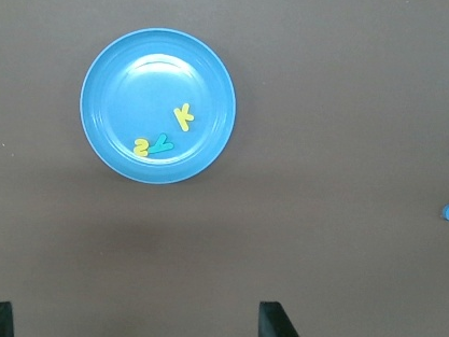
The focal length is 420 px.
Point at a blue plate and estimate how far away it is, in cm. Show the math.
Pixel: (156, 104)
Edges: (158, 28), (158, 183)
Apparent size = 183 - 28 = 155 px
True size ~ 19.7 cm
Depth = focal length * true size / apparent size = 420 * 19.7 / 155 = 53.4 cm
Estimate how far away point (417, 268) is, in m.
0.59
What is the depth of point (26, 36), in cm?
54.1
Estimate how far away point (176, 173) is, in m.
0.55
